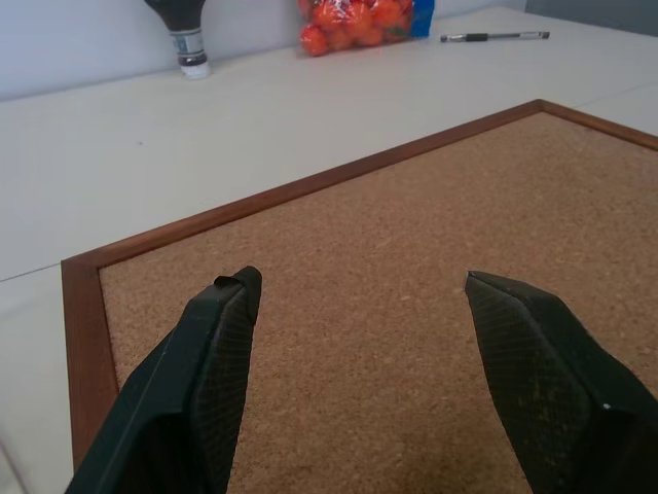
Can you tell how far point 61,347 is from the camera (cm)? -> 19.1 centimetres
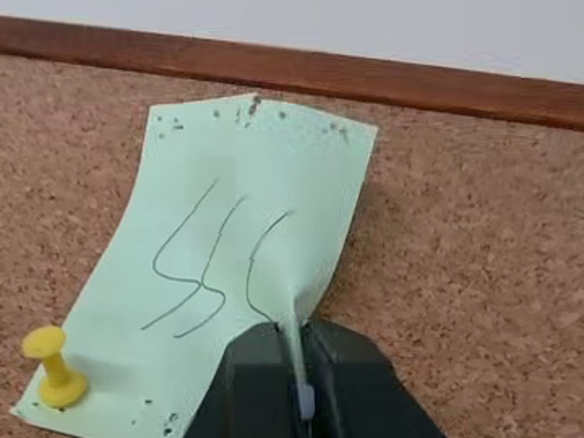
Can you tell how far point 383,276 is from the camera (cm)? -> 12.5 centimetres
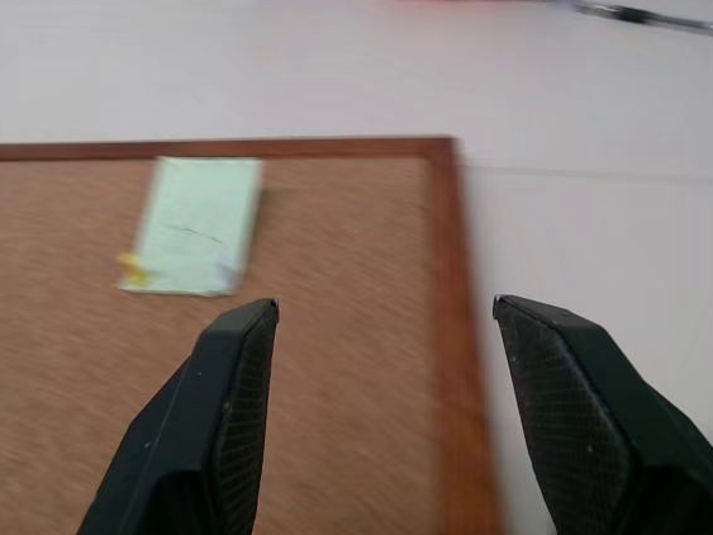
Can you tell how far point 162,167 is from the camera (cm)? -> 26.7 centimetres
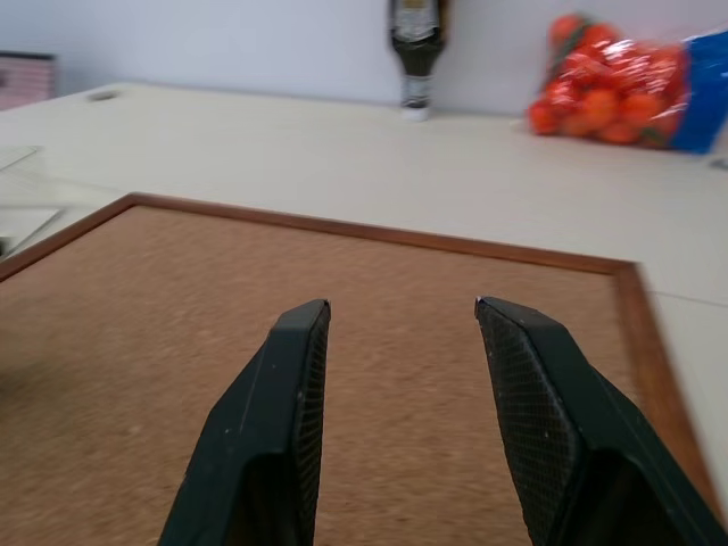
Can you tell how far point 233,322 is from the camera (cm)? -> 23.4 centimetres
